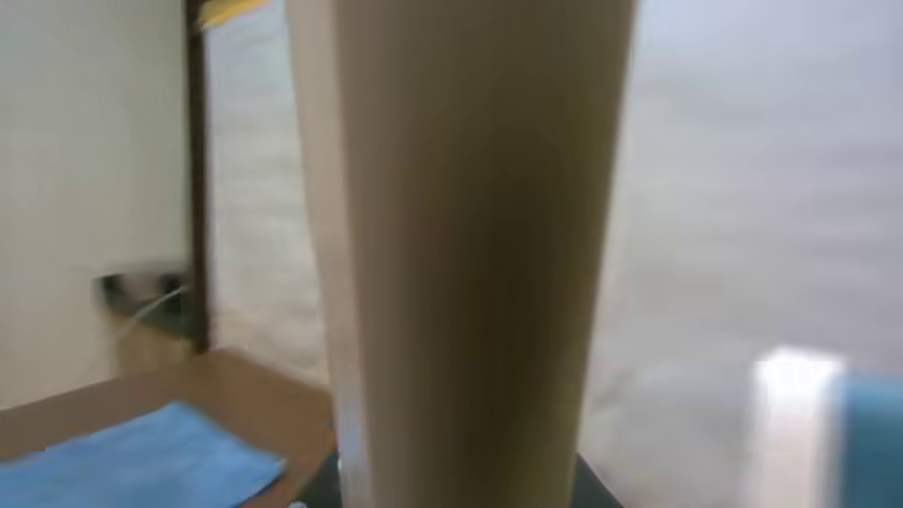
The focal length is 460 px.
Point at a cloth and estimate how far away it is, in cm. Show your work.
Position in the image: (164, 460)
Edges: (30, 455), (271, 455)
Size in pixels = 271 - 30 = 241 px
True size ~ 32.0 cm
Depth = focal length * true size / size in pixels = 460 * 32.0 / 241 = 61.1 cm
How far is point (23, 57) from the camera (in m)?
1.302
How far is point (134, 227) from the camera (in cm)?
155.1
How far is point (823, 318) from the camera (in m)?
0.378
